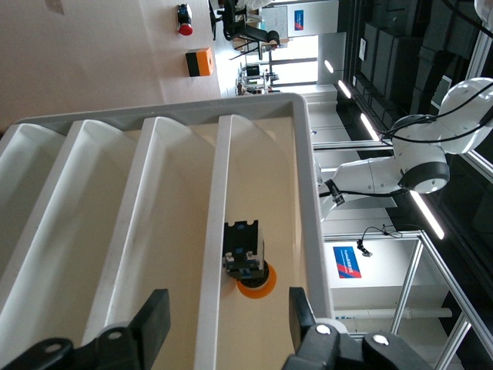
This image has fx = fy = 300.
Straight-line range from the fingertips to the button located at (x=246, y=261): 2.4 inches.
